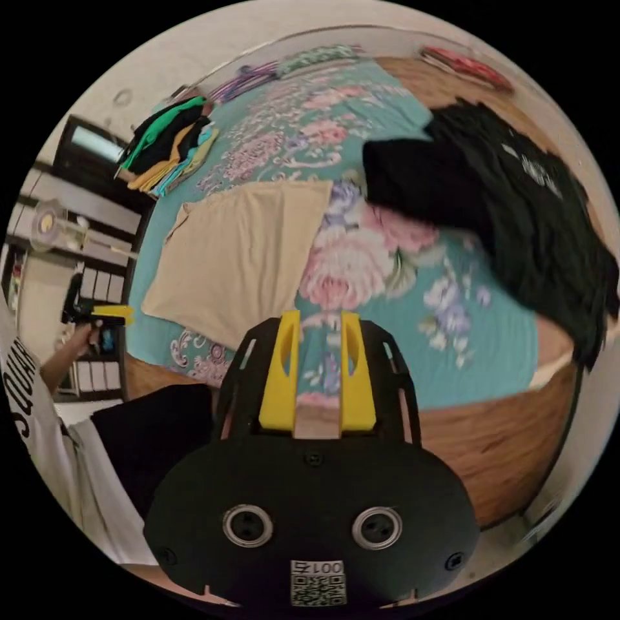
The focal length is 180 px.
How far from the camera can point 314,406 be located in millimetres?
247

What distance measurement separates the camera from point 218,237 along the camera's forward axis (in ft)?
1.175

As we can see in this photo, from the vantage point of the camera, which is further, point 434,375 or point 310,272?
point 310,272

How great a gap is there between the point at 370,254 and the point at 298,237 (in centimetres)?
12.3

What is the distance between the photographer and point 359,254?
9.90 inches

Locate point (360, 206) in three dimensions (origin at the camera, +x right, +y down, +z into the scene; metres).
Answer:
(0.080, -0.181, 0.261)

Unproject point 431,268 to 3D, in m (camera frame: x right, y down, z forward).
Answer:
(0.168, -0.069, 0.217)

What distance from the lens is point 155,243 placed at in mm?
489

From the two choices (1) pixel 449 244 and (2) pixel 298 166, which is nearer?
(1) pixel 449 244

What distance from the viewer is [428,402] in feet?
0.631

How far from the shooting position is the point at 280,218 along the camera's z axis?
0.306 m

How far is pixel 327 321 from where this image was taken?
0.822 ft

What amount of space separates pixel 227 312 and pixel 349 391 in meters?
0.298

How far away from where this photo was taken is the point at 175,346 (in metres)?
0.348

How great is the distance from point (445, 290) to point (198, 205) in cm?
62.5

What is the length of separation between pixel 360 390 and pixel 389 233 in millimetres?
251

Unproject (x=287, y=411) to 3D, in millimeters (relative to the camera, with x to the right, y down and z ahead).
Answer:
(-9, 36, 64)

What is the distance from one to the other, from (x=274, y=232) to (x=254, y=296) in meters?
0.121

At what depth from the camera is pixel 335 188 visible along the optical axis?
27.8 centimetres

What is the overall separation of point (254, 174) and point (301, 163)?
0.126 meters
